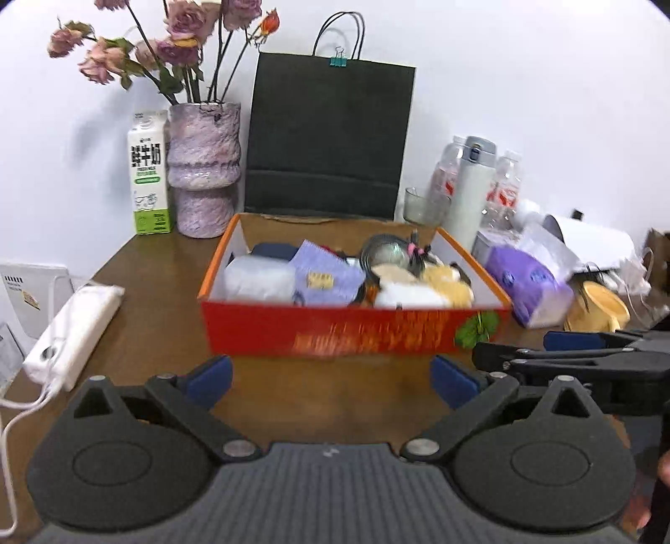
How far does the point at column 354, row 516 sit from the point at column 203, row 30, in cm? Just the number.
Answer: 47
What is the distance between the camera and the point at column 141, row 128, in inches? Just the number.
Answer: 17
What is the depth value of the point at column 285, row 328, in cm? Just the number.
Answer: 28
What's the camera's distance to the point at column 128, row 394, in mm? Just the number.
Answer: 77
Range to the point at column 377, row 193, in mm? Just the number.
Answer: 494
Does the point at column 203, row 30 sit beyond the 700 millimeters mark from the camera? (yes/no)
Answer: No.
